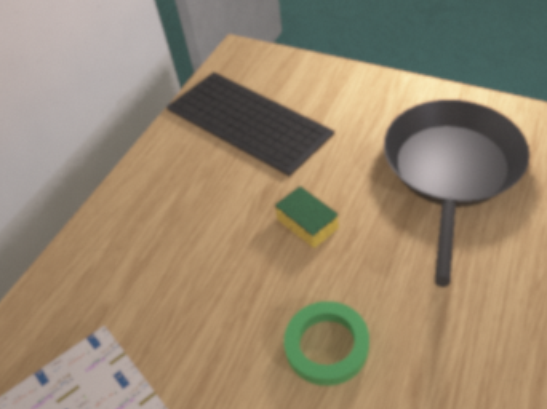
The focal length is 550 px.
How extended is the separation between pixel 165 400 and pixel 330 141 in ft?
1.716

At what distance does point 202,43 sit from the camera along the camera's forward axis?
6.796 ft

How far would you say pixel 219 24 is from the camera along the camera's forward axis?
7.042 feet

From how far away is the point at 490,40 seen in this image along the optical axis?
97.39 inches

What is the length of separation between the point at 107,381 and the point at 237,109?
54.8cm

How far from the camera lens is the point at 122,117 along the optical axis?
1298mm

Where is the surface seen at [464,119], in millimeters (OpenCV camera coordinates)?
(345, -154, 980)

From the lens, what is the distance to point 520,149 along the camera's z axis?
2.948 ft

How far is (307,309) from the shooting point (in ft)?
2.487

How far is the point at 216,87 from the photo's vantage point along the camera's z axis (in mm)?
1107

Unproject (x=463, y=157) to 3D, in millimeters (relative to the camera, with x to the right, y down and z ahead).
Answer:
(329, -82, 940)

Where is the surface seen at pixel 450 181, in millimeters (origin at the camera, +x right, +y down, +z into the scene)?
(296, -39, 908)

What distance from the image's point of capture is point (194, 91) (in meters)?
1.104

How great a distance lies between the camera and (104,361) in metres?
0.736

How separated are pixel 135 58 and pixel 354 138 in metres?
0.568
